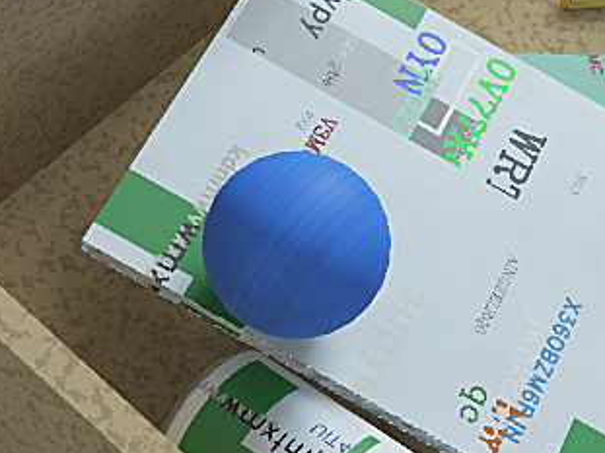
What distance separates point x=580, y=411 from the book at x=508, y=245, in mm?
=> ~71 mm
Between the book at x=508, y=245 and point x=302, y=209, which is further from where the shot was taken?
=> the book at x=508, y=245
Give the 3D distance separating the ball at x=296, y=245 and point x=32, y=242. [mm]
=> ~174 mm
Is the ball at x=296, y=245 more remote from the camera than point x=32, y=242? True or false?
=> false
Find the depth of point x=555, y=347. [mm]
=> ~608 mm
